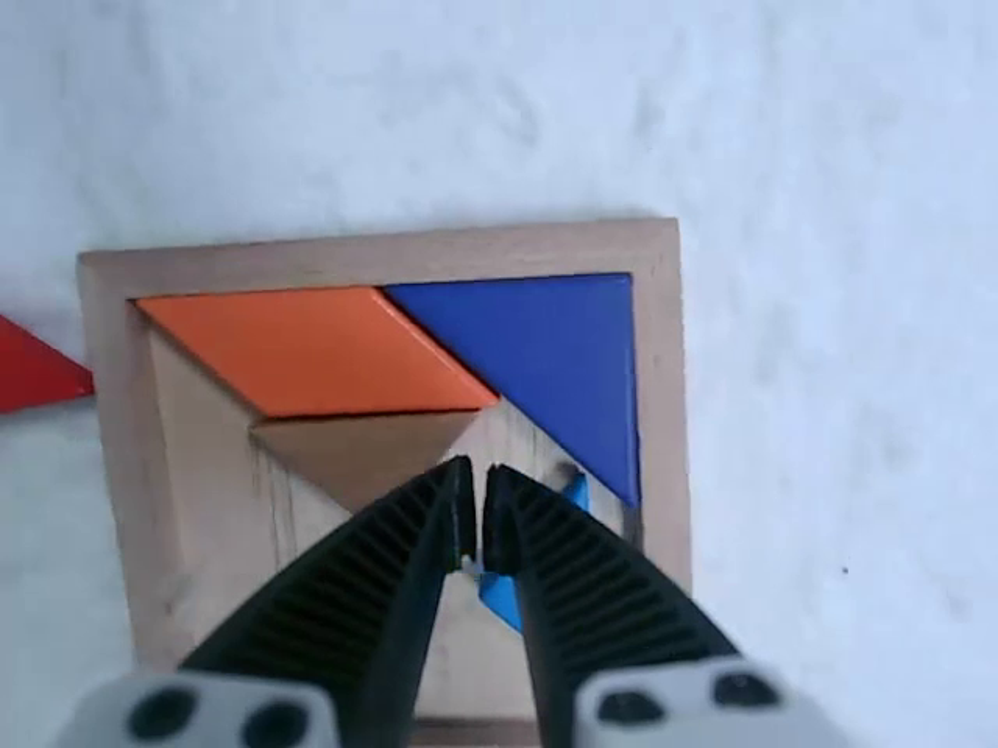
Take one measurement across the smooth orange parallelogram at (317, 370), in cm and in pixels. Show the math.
Physical size ≈ 2.7 cm
Edge pixels: (315, 290), (319, 414)
Size in the image = √((319 - 315)² + (414 - 290)²) = 124 px
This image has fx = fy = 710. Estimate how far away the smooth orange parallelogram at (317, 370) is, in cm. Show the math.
Depth = focal length · physical size / size in the image = 710 · 2.7 / 124 = 15.5 cm
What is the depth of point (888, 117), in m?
0.143
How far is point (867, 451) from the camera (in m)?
0.155
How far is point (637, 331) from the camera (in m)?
0.145
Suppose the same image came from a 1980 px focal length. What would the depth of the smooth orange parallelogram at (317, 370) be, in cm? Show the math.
Depth = focal length · physical size / size in the image = 1980 · 2.7 / 124 = 43.1 cm
